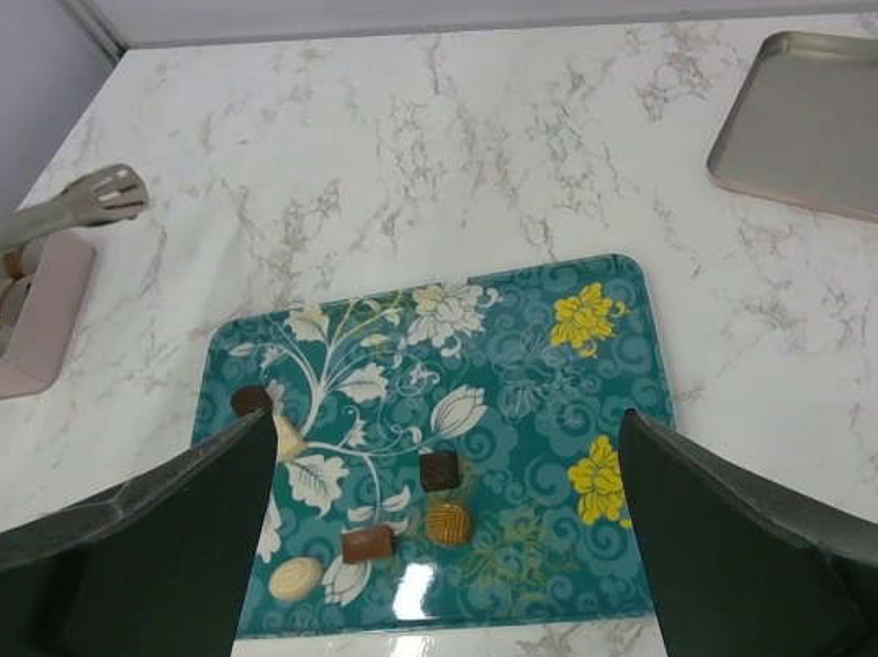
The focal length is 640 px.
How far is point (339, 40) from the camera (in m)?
0.771
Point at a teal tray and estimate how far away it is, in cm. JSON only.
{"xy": [514, 370], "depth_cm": 49.0}
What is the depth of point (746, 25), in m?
0.605
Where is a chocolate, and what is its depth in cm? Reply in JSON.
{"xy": [365, 543], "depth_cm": 43.9}
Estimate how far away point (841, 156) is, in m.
0.508
